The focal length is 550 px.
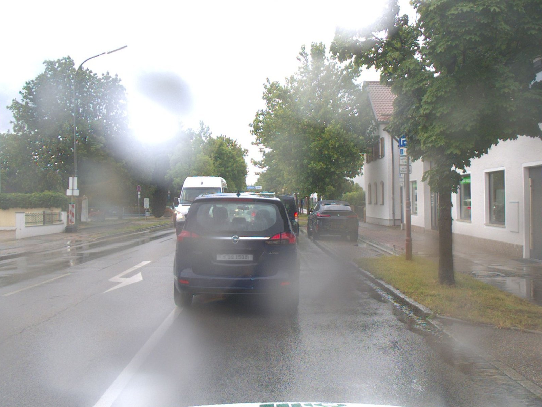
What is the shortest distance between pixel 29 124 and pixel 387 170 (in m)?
23.3

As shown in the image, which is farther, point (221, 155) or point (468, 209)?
point (221, 155)

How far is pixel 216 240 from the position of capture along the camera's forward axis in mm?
7166

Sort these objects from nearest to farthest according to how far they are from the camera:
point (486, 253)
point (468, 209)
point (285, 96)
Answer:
point (486, 253)
point (468, 209)
point (285, 96)

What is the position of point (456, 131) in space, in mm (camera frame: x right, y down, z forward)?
(2889, -1073, 8495)

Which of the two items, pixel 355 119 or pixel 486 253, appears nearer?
pixel 486 253

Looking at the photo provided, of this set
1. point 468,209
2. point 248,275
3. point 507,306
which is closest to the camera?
point 248,275

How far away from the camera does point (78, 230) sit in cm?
3249

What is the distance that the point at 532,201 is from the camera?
14.6m

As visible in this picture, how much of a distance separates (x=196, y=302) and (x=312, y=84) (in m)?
34.4

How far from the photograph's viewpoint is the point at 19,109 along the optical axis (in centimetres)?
3696

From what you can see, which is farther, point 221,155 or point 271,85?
point 221,155

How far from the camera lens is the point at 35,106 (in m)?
40.0

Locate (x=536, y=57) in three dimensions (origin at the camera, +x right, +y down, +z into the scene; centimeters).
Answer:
(433, -227, 888)

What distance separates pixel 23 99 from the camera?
121ft

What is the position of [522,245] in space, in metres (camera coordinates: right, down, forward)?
(6.91, 1.10, 14.98)

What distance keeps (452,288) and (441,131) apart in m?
2.61

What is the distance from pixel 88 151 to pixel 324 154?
15867mm

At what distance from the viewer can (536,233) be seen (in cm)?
1449

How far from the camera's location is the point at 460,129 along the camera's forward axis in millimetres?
8181

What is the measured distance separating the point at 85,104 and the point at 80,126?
2.57 metres

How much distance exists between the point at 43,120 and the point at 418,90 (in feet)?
106

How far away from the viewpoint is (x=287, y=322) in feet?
23.6
